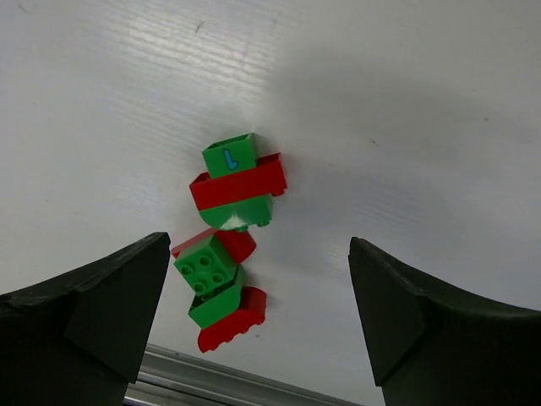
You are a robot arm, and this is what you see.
farther of pixel 143,263 and pixel 321,73 - pixel 321,73
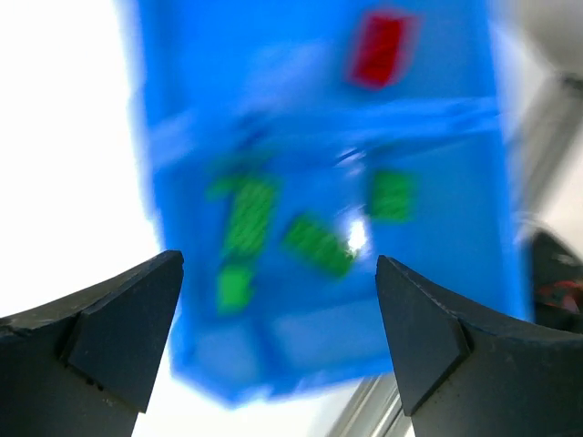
farther of pixel 415,139 and pixel 261,378 - pixel 415,139
